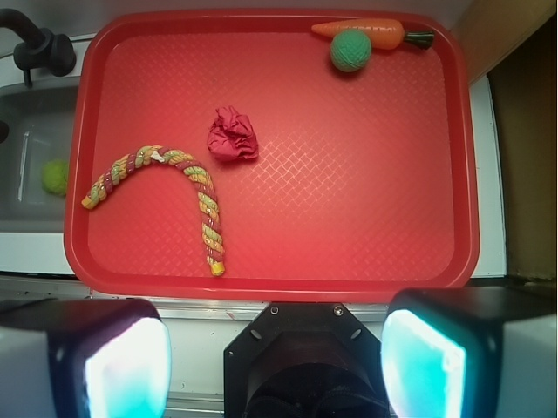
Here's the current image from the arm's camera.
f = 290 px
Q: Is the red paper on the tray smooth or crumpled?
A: The red paper is crumpled up.
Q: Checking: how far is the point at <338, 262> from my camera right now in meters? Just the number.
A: 0.287
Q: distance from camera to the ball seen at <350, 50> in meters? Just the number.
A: 0.283
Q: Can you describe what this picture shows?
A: A red tray set over a counter and sink holds a carrot, a green textured ball, a crumpled red piece and a curved multicoloured rope, with the gripper's glowing jaws at the bottom edge.
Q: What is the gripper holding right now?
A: Nothing.
